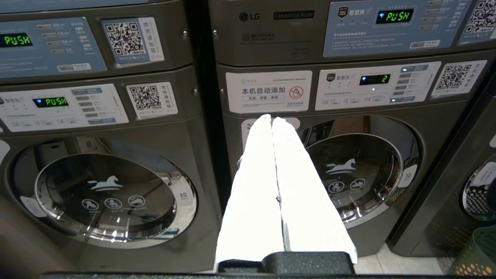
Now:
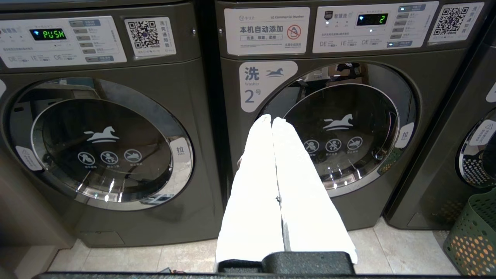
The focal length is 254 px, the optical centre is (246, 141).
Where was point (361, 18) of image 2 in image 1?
[363, 78]
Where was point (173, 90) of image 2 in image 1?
[175, 144]
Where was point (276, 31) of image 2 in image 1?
[278, 92]
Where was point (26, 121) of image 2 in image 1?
[30, 174]
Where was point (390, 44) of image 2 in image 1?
[393, 100]
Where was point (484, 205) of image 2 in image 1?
[489, 236]
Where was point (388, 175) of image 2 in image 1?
[392, 210]
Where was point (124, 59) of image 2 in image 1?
[126, 120]
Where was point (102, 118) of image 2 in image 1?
[105, 169]
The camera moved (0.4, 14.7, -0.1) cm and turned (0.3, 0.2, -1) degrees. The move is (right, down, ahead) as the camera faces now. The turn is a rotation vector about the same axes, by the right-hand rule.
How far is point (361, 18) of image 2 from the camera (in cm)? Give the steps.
Match in image 1: (363, 78)
Lens distortion: small
Without the rotation = (363, 78) rotated by (-0.3, -0.2, 1) degrees = (363, 82)
Parallax in y = 82 − 18 = 64 px
Pixels from centre = 82 − 141 = -59 px
Depth = (focal length × move down − pixels from centre × move ahead) / parallax = (254 × 14.7 − (-59) × (-0.1)) / 64 = (3733.8 − 5.9) / 64 = 3727.9 / 64 = 58.2 cm
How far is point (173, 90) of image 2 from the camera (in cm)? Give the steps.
Match in image 1: (175, 144)
Lens distortion: small
Without the rotation = (175, 144) rotated by (-0.3, -0.2, 1) degrees = (174, 144)
Parallax in y = 144 − 90 = 54 px
Pixels from centre = 144 − 141 = 3 px
Depth = (focal length × move down − pixels from centre × move ahead) / parallax = (254 × 14.7 − 3 × (-0.1)) / 54 = (3733.8 − (-0.3)) / 54 = 3734.1 / 54 = 69.1 cm
